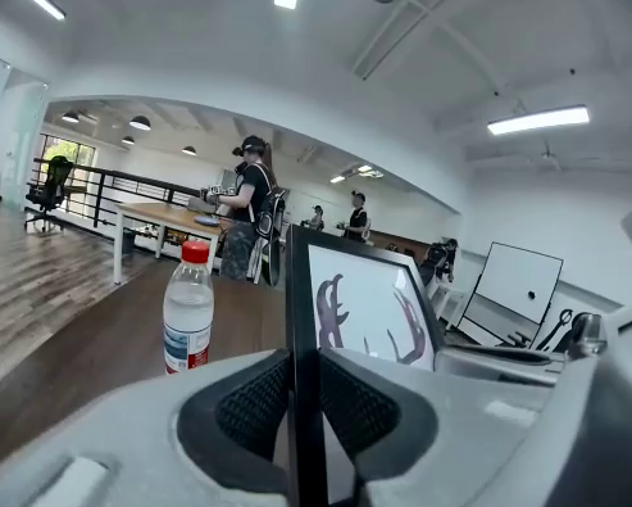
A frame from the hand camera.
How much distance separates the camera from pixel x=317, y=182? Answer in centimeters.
484.3 centimeters
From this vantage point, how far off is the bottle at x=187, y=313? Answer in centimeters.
19.3 centimeters
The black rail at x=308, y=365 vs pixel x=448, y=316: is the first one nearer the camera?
Yes
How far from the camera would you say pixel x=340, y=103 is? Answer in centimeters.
231.1 centimeters
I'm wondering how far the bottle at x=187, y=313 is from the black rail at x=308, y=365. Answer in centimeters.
16.7 centimeters
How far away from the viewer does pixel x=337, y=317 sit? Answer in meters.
0.133 meters
